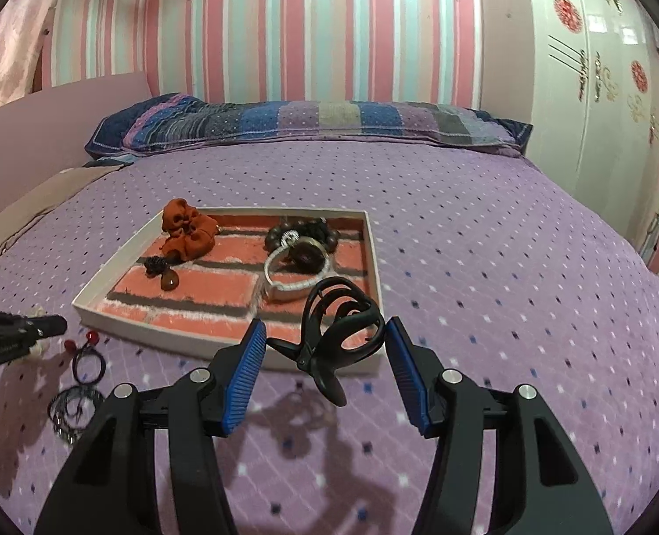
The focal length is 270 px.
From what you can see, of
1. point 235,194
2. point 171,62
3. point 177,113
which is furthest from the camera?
point 171,62

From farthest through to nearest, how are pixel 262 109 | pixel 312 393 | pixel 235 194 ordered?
pixel 262 109 → pixel 235 194 → pixel 312 393

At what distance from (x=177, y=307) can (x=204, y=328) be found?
0.05 metres

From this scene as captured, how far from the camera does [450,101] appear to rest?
1343 millimetres

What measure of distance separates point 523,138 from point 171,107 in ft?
6.11

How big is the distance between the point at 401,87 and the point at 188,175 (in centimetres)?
135.8

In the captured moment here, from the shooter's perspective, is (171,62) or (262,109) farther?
(171,62)

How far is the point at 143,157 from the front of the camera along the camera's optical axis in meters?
0.98

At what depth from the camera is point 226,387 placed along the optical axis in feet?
0.24

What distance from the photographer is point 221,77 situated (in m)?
1.32

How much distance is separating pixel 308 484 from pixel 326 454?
0.083 ft

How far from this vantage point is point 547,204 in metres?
0.53

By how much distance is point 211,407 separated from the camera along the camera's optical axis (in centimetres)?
6.6

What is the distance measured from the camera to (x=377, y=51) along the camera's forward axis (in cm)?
120.7

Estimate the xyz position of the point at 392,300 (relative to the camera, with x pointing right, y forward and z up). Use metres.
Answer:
(0.066, 0.280, -0.035)

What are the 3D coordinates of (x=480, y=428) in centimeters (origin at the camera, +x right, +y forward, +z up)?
(4.0, 5.4, -4.2)

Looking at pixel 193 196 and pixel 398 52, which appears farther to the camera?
pixel 398 52

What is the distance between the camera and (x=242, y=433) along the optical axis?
0.16 m

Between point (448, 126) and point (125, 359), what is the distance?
4.110 feet

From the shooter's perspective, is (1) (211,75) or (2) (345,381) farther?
(1) (211,75)

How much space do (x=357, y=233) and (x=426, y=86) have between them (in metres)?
1.50

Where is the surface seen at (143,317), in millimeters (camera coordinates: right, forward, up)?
(-201, 241, -57)

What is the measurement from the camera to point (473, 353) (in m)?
0.22
